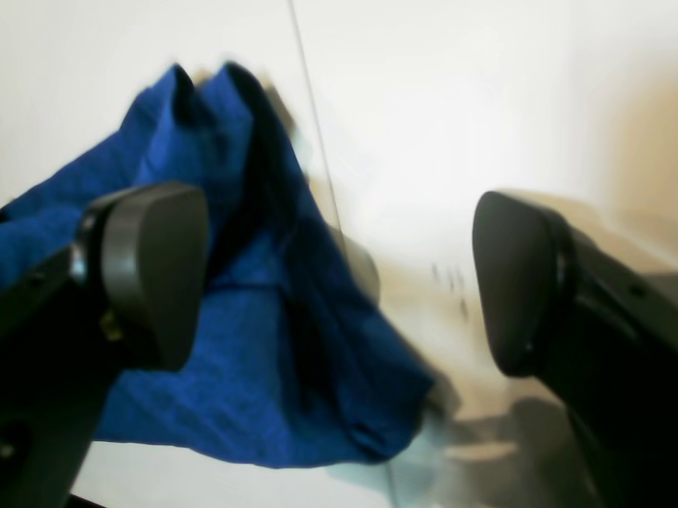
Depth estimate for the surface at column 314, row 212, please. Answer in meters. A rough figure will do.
0.14
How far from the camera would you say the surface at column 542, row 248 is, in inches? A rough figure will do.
3
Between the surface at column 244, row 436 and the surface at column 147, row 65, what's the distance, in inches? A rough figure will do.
6
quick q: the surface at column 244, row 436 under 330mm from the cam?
Yes.
